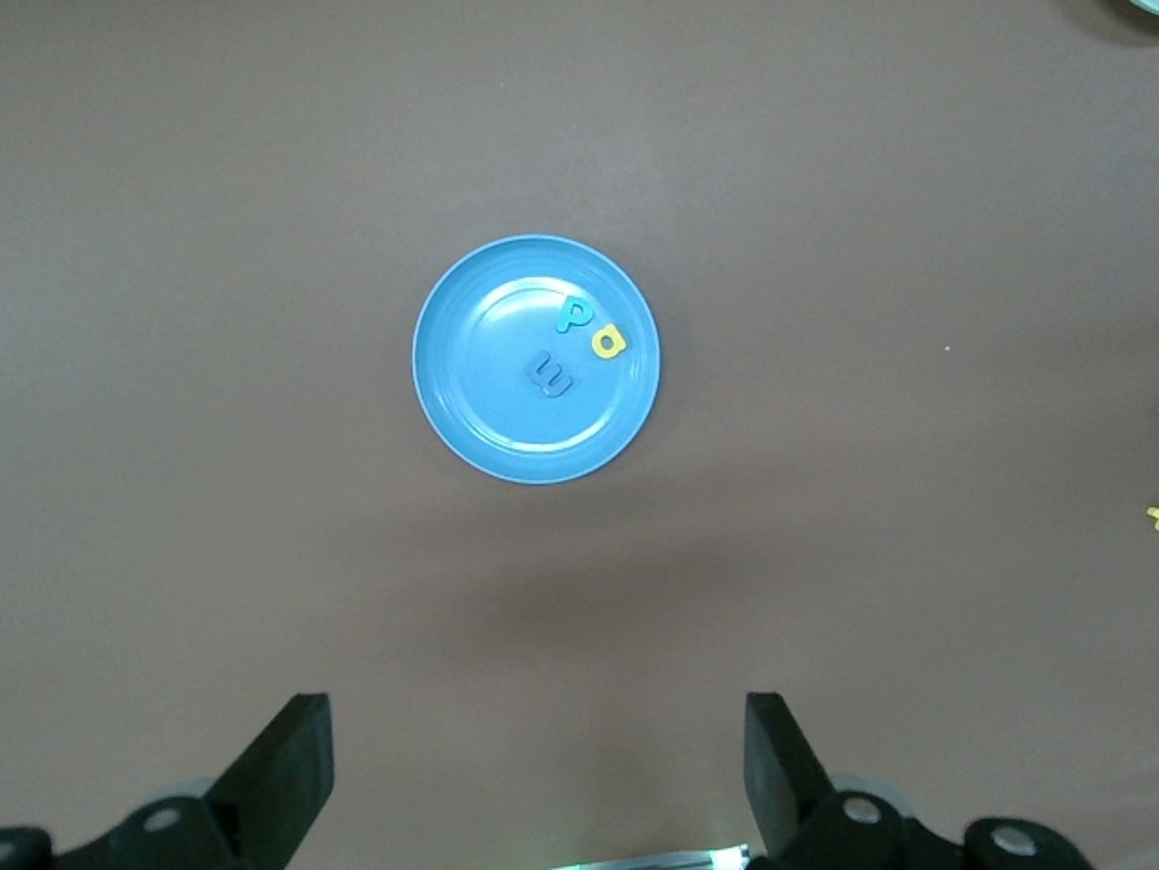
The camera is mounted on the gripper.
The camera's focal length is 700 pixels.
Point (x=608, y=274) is 2.1 centimetres above the table.
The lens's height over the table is 58.7 centimetres.
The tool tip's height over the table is 43.6 centimetres.
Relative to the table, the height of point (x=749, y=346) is 0.0 centimetres.
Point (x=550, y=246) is 2.0 centimetres above the table.
